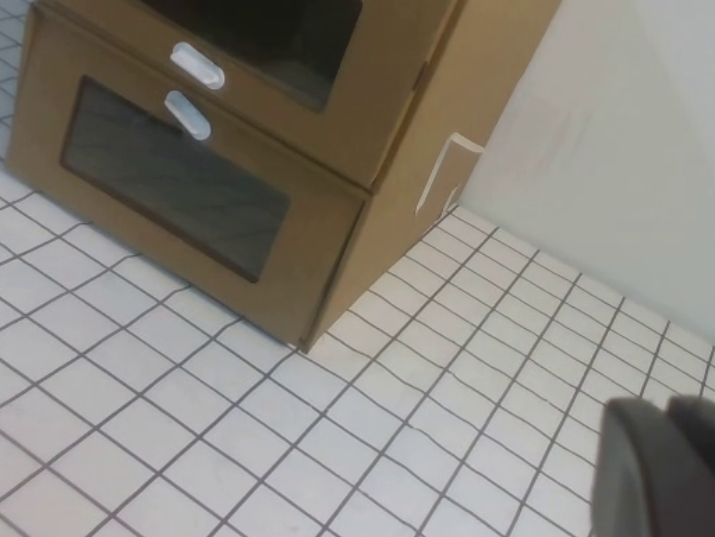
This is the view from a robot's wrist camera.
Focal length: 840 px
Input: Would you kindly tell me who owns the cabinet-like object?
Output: The photo can't show that.
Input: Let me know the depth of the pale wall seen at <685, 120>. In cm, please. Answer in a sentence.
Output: I'd estimate 77.0 centimeters.
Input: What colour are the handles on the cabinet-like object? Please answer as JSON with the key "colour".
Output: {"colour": "white"}
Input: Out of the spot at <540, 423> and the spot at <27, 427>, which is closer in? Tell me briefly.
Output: Looks like the spot at <27, 427>.
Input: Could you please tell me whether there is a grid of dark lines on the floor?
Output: Yes, the floor has a grid of dark lines on it.
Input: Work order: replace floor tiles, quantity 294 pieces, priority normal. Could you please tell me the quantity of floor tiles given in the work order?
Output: 294 pieces
